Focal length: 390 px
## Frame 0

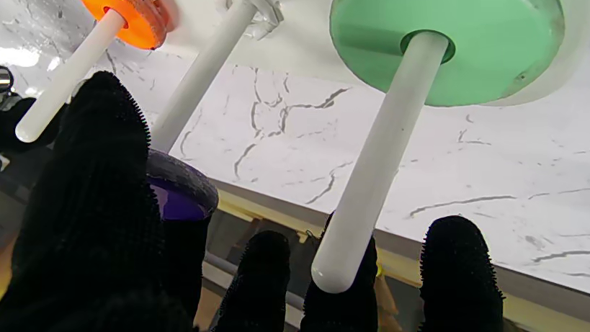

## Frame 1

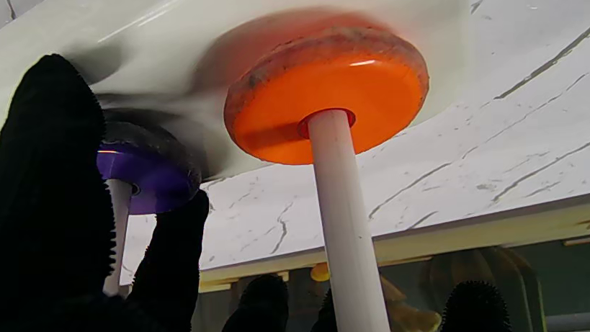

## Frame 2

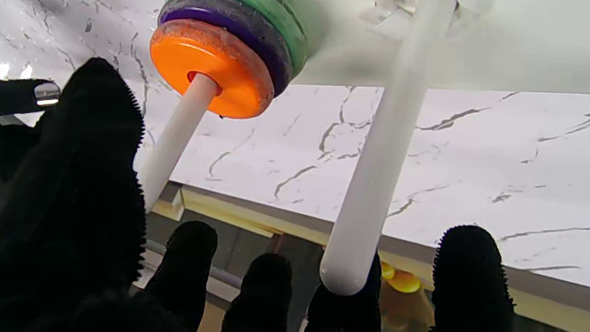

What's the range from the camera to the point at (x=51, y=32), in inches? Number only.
12.2
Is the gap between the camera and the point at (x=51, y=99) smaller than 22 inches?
yes
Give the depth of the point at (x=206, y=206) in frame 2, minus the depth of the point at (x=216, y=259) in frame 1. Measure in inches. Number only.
15.0
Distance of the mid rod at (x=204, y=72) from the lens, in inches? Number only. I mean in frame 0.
5.6
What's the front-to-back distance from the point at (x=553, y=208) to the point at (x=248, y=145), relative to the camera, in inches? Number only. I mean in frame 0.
5.4
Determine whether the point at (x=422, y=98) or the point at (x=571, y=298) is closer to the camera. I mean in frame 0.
point at (x=422, y=98)
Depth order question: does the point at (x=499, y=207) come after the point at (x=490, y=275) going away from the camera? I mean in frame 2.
yes
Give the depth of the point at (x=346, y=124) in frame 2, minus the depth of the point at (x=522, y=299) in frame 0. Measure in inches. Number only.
-11.3
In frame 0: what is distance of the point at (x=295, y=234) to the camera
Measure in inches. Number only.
28.4
